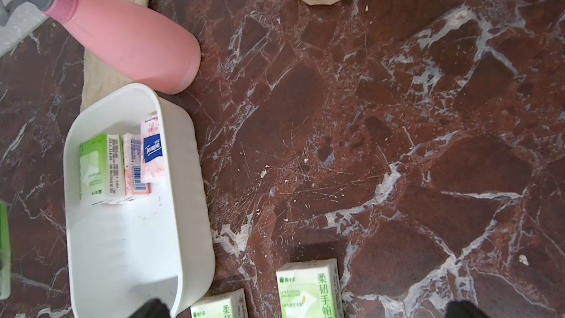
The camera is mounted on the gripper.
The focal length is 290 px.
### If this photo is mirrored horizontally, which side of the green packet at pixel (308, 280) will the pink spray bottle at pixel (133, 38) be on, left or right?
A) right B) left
A

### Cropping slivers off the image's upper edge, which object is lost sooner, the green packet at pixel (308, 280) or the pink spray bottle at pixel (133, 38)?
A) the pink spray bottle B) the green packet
A

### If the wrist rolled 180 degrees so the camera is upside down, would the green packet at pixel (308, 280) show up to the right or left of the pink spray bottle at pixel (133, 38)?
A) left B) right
A

